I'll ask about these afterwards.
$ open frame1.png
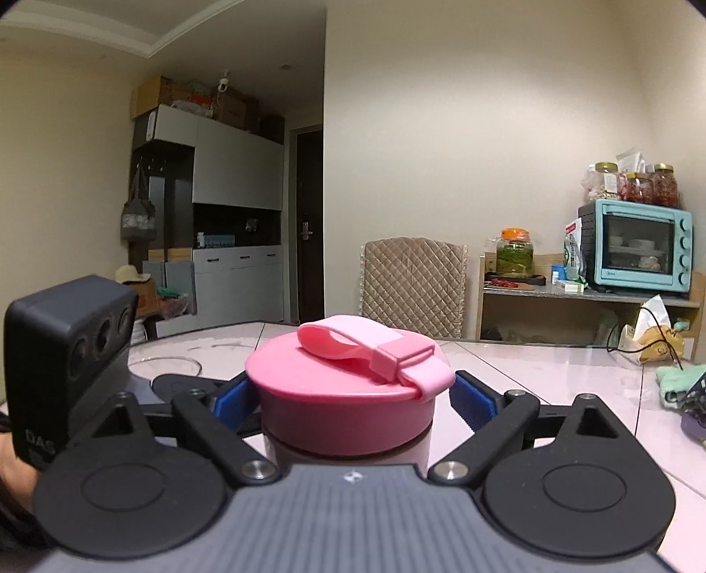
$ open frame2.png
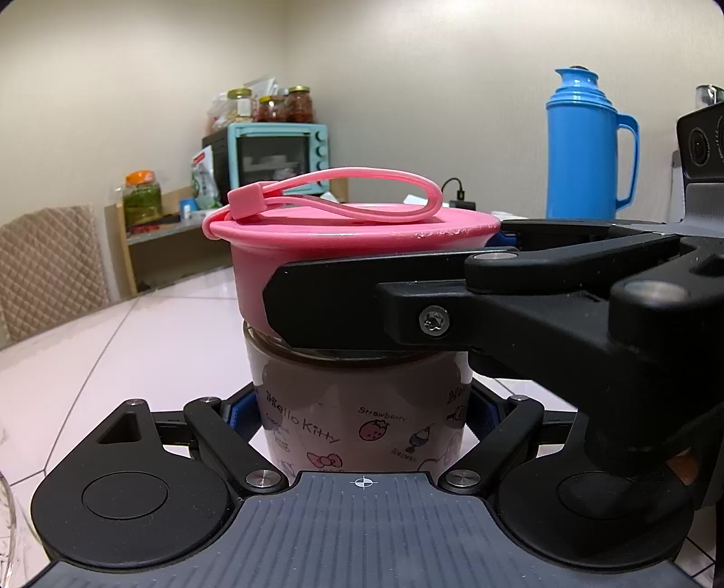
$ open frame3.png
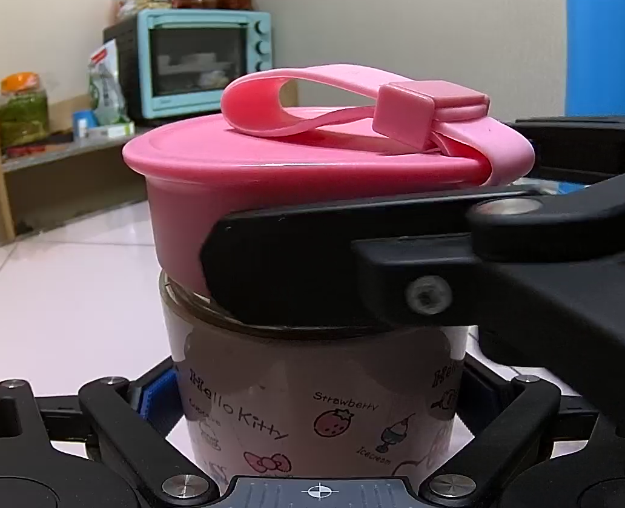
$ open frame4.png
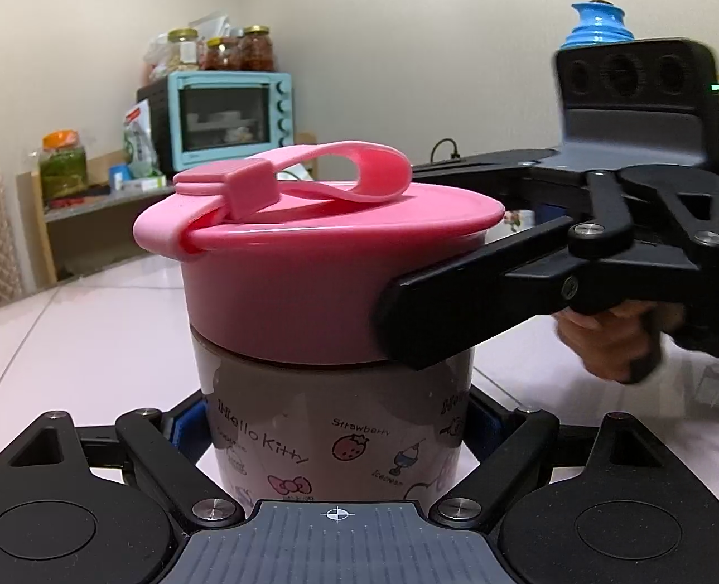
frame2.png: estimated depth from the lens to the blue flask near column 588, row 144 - 381 mm
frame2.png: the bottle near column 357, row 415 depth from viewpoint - 87 mm
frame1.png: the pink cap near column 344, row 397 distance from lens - 108 mm
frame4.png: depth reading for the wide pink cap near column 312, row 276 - 75 mm
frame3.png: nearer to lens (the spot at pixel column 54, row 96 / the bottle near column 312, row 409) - The bottle near column 312, row 409
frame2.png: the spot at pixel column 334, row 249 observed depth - 74 mm
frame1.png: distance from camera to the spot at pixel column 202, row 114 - 2063 mm
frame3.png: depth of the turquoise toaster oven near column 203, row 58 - 1178 mm
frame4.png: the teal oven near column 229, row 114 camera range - 1134 mm
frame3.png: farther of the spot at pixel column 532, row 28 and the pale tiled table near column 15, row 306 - The spot at pixel column 532, row 28
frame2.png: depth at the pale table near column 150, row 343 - 322 mm
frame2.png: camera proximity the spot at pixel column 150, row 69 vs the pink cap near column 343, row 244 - The pink cap near column 343, row 244
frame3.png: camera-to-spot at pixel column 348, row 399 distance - 88 mm
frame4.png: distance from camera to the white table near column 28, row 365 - 269 mm
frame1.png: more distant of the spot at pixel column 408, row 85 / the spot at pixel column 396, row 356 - The spot at pixel column 408, row 85
